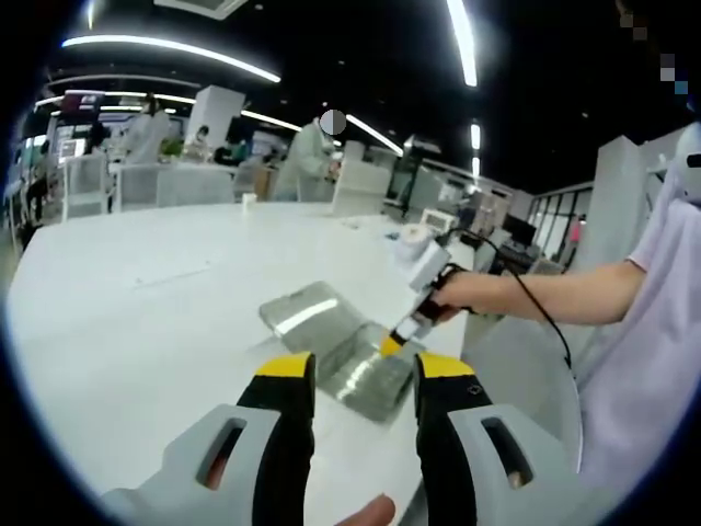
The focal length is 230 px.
Distance of point (239,88) from the lens (feet)?
=> 12.4
Looking at this photo, what's the depth of point (220,283) (feet)?
=> 1.5
For this image, determine the depth of point (310,114). Answer in feet.
=> 15.5
Which of the two, point (340,433) or point (490,136), is further from the camera?
=> point (490,136)
What depth would a depth sensor at the camera report for point (179,352) (feet)?
=> 0.8
Find the distance between point (237,155) and the camera. Answer in feet.
=> 10.4
